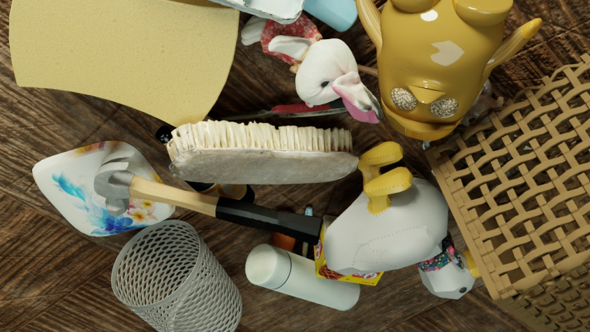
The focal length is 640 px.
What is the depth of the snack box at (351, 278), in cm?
103.2
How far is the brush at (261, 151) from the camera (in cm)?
85.1
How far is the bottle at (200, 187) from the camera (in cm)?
92.7
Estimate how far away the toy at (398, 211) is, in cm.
93.5
